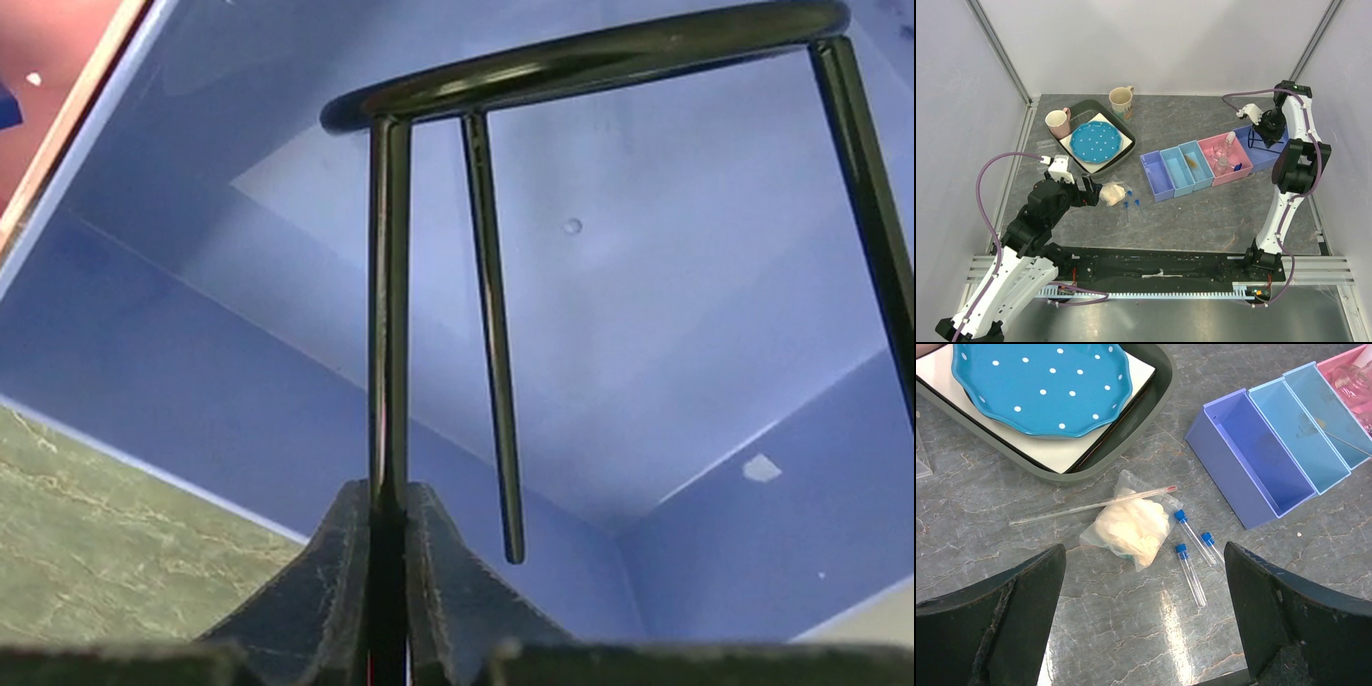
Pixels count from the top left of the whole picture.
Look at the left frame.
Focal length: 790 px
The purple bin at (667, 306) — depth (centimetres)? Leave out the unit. 24.1
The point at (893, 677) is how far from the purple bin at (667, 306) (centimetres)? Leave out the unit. 21.3
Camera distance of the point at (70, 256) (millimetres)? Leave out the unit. 192
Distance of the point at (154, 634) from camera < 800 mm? Yes
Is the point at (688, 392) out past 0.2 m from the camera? Yes
